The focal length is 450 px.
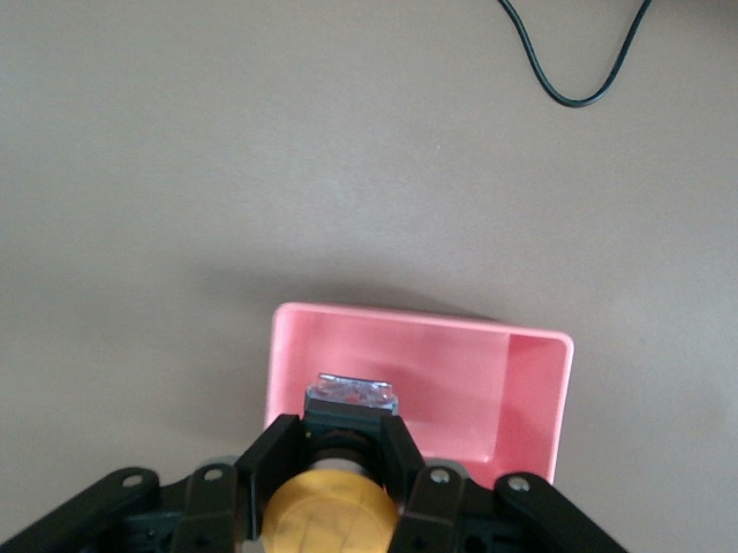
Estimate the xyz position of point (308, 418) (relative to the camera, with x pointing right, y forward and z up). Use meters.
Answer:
(-0.023, 0.160, -0.051)

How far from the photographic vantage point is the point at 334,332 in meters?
0.280

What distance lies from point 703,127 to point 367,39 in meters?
0.216

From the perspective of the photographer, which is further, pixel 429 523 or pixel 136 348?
pixel 136 348

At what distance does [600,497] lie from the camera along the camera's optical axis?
0.291 metres

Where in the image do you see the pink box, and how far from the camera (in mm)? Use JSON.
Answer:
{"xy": [461, 369], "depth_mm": 283}

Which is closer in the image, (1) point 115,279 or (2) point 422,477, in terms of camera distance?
(2) point 422,477

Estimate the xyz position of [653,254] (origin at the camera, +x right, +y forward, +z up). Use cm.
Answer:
(17.8, 28.1, 1.5)

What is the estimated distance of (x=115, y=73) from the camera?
0.891 feet

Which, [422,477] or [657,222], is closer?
[422,477]

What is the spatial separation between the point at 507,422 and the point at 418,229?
0.130 m

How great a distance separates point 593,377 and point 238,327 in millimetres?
230

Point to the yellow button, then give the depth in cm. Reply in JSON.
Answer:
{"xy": [325, 520], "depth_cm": 12.0}

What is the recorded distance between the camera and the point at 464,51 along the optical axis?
0.272 meters

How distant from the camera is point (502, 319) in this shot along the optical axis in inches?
11.15

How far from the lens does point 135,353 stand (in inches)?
11.14

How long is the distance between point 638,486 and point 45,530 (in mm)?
325

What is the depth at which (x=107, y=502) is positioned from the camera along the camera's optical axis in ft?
0.329

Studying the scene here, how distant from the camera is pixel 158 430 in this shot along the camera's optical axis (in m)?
0.286
